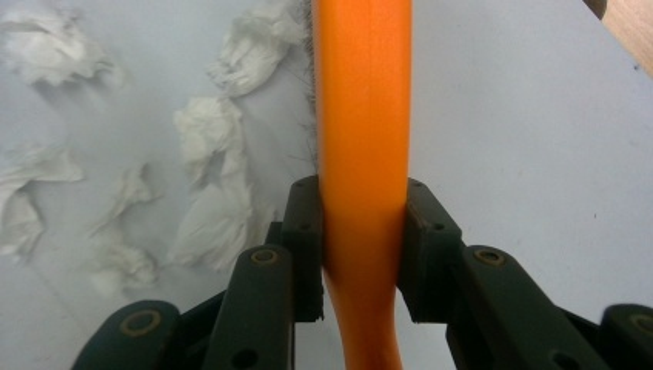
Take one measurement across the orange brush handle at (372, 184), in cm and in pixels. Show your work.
Real span ≈ 2.1 cm
Edge pixels: (321, 184), (405, 184)
Span in the image = 405 - 321 = 84 px
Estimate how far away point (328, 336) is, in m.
0.161
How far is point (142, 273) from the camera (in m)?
0.156
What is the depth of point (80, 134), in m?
0.158
